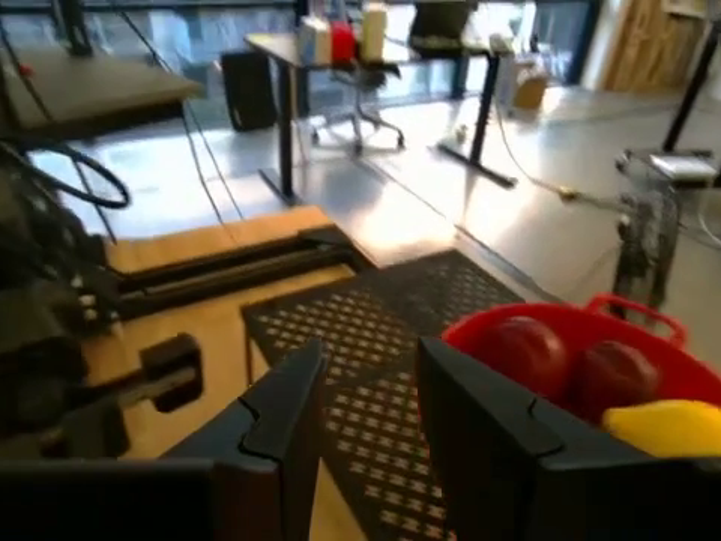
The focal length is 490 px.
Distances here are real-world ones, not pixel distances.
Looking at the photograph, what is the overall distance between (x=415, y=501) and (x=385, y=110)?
4058mm

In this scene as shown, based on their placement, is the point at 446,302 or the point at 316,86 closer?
the point at 446,302

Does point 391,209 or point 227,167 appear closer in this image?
point 391,209

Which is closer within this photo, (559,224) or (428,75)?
(559,224)

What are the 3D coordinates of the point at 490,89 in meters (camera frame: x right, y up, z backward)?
(0.784, 1.101, -3.015)

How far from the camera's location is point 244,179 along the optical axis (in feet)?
9.531

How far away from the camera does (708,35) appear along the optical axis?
9.452ft

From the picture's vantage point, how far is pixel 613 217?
280.0cm

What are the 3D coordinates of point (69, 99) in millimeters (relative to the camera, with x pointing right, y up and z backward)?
(-492, 289, -793)

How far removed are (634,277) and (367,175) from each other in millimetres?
1732

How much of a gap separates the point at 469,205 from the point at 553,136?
1552 millimetres

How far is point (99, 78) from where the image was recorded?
91.0cm

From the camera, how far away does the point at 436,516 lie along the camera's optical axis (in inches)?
9.83

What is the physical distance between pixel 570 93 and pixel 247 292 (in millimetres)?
5244

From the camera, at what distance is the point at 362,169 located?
314.2 centimetres

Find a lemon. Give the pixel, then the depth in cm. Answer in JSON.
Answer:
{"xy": [682, 430], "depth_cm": 20.3}

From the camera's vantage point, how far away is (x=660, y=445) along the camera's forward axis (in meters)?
0.203

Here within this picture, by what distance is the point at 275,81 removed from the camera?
3250 mm

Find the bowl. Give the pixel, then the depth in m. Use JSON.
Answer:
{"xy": [547, 317], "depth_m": 0.277}
